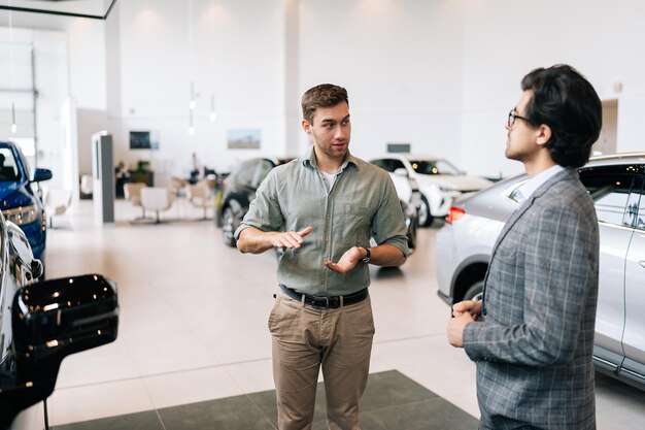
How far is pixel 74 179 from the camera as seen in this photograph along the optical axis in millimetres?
15773

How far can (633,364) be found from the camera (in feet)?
10.8

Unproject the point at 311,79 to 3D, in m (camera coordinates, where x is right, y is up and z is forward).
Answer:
(-0.37, 4.64, 20.86)

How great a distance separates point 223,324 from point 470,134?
15950 mm

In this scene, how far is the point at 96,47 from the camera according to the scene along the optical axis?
21.9 m

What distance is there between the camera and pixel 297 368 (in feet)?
7.93

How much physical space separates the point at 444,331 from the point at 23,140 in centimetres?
2026

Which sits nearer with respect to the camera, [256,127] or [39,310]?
[39,310]

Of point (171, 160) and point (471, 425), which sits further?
point (171, 160)

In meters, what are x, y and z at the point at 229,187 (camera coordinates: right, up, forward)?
(-1.54, 0.46, 10.02)

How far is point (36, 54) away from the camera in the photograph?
71.1 ft

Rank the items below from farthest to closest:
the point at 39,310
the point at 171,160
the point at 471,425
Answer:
1. the point at 171,160
2. the point at 471,425
3. the point at 39,310

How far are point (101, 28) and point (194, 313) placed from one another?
18.9 meters

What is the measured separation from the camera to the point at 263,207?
2.48 metres

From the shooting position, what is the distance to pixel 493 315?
154cm

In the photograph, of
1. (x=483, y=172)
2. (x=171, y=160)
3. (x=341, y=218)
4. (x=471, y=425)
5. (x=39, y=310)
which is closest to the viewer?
(x=39, y=310)

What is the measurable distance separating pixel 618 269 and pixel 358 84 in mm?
17935

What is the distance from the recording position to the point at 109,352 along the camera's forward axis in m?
4.61

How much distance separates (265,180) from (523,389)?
1.41 meters

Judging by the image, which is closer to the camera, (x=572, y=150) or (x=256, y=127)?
(x=572, y=150)

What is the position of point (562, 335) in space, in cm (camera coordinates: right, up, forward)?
(54, -27, 136)

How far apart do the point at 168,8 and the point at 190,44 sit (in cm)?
159

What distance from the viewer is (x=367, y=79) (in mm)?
20594
